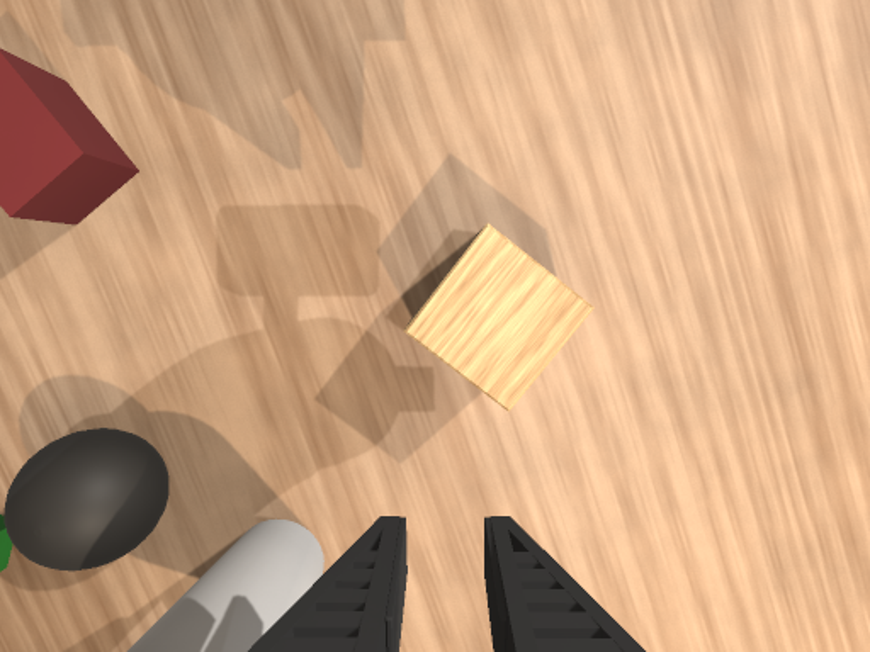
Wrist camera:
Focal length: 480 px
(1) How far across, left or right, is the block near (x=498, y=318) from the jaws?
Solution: right by 21 millimetres
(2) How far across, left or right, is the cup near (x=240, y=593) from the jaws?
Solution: left by 81 millimetres
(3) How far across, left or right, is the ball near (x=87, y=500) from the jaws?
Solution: left by 148 millimetres
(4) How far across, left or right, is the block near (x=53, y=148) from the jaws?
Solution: left by 164 millimetres
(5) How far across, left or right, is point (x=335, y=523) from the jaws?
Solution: left by 58 millimetres
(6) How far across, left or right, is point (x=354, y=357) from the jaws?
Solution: left by 46 millimetres
